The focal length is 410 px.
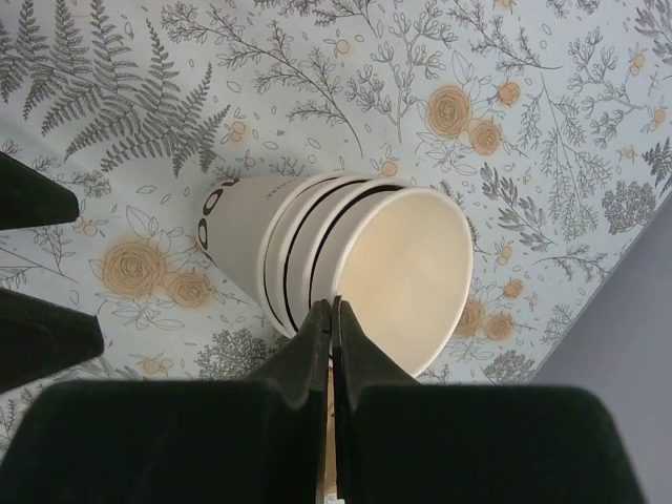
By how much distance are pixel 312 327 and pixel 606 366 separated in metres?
0.409

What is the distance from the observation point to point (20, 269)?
27.1 cm

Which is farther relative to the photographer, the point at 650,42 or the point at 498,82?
the point at 650,42

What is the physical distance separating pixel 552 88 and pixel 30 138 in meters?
0.389

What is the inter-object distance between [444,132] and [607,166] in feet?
0.568

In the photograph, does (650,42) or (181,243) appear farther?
(650,42)

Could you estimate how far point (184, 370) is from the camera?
320 mm

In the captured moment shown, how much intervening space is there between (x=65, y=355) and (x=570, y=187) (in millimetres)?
399

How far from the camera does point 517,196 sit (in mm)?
361

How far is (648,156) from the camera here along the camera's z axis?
1.273 feet

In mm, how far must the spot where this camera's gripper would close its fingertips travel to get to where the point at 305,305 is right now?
12

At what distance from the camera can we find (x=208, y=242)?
0.822 feet

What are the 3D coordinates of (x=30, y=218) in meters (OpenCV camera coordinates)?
(-0.133, -0.016, 0.178)

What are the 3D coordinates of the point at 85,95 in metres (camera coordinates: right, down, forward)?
(-0.158, -0.102, 0.257)

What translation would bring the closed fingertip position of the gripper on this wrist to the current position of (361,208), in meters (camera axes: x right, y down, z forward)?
(0.011, -0.037, 0.002)

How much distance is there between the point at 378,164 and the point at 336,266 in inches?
7.69

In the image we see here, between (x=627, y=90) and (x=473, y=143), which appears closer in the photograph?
(x=473, y=143)

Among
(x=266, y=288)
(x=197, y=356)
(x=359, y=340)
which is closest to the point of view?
(x=359, y=340)

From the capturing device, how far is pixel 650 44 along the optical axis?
0.358m

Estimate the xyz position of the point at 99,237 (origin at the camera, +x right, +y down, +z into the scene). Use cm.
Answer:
(-16.2, -1.3, 28.0)

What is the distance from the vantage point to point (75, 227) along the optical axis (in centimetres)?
27.4

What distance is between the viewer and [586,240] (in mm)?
394

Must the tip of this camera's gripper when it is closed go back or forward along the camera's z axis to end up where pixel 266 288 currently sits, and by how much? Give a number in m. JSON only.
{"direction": "forward", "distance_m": 0.027}

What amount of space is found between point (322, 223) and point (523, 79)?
27.4 cm

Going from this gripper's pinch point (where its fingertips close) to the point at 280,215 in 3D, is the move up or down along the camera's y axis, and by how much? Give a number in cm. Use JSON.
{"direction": "up", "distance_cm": 3.7}

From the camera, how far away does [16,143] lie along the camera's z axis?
0.831 ft

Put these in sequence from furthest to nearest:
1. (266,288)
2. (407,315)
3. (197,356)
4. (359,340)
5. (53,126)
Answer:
(197,356) → (53,126) → (407,315) → (266,288) → (359,340)
